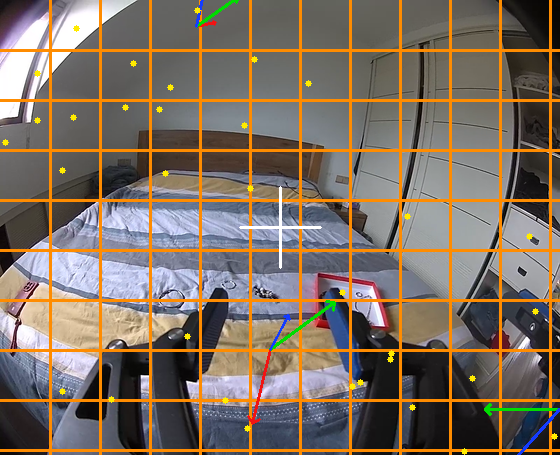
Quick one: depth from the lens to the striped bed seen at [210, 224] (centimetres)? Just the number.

99.9

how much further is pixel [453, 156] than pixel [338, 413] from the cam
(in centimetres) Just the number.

76.3

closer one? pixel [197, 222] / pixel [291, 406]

pixel [291, 406]

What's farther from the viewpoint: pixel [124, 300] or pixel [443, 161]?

pixel [443, 161]

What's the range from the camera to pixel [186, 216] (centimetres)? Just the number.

105.1

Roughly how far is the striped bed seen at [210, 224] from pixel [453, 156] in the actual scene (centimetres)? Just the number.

163.9

